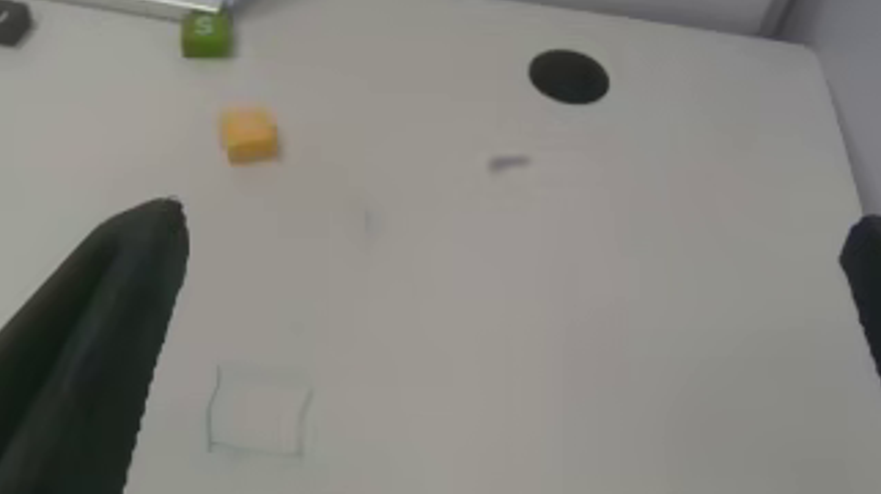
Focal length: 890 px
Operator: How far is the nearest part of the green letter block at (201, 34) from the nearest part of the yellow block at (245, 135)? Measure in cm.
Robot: 6.7cm
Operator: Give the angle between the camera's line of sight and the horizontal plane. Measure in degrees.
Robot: 51°
